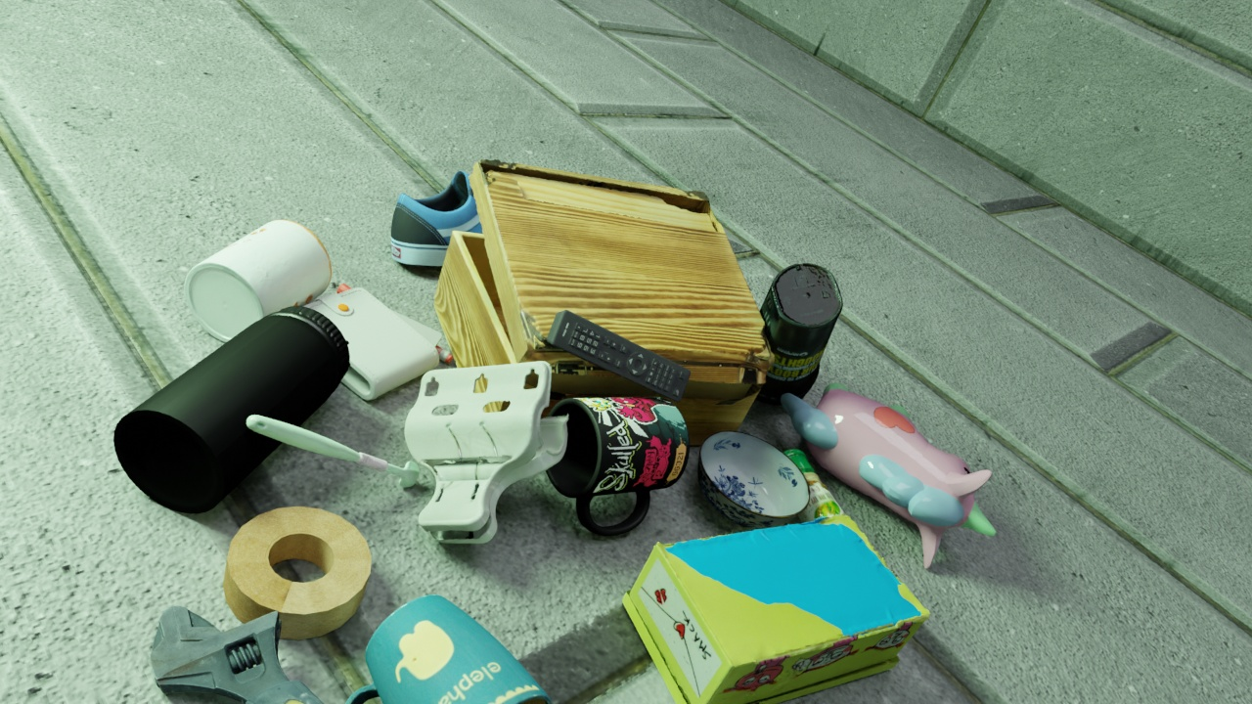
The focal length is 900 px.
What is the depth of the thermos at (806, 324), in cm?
96.3
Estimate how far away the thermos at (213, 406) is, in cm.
70.0
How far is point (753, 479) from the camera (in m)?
0.831
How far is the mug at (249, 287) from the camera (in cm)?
81.8
